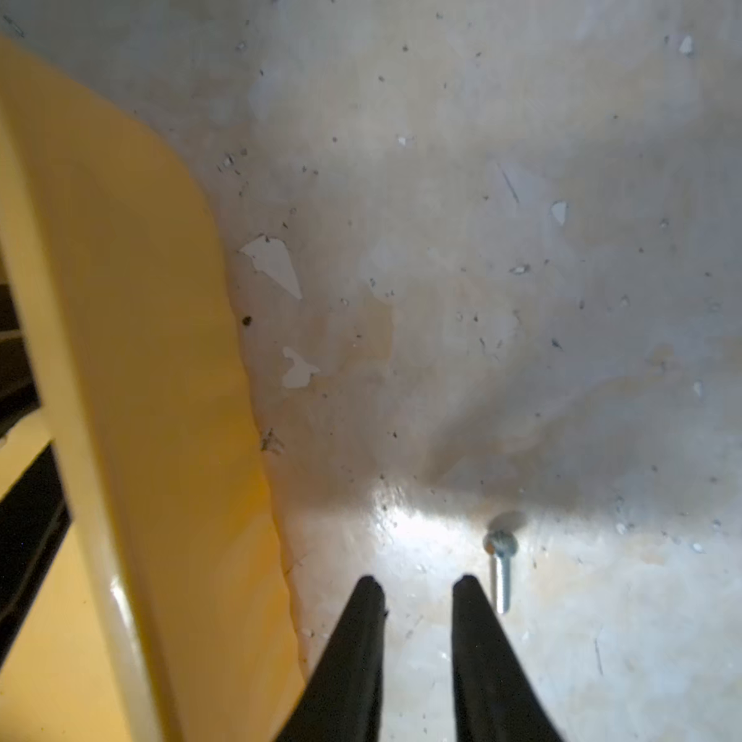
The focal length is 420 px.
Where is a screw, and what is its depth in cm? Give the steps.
Position in the image: (500, 539)
Edge pixels: (500, 530), (510, 604)
Size in the image = √((510 − 500)² + (604 − 530)²) = 75 px
Physical size ≈ 2.2 cm
Distance = focal length × physical size ÷ size in the image = 420 × 2.2 ÷ 75 = 12.3 cm
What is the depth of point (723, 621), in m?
0.117
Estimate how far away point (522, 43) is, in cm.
9.9
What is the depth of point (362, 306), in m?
0.114
